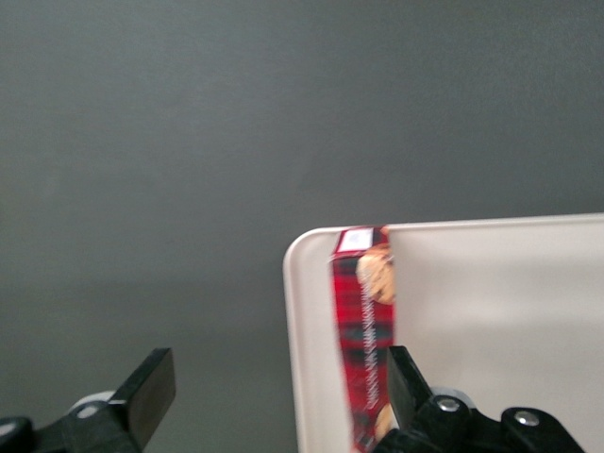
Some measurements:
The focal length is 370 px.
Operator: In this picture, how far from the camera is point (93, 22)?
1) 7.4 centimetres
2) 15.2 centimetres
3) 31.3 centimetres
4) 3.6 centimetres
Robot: 3) 31.3 centimetres
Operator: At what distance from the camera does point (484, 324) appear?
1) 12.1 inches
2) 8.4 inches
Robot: 1) 12.1 inches
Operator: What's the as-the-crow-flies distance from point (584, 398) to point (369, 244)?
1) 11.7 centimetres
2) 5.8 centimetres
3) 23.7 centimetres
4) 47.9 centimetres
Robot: 3) 23.7 centimetres
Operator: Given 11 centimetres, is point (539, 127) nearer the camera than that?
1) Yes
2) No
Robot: 2) No
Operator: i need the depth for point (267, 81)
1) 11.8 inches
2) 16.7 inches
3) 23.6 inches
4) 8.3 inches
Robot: 1) 11.8 inches
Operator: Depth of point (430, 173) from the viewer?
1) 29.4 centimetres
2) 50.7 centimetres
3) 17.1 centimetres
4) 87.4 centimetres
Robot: 1) 29.4 centimetres
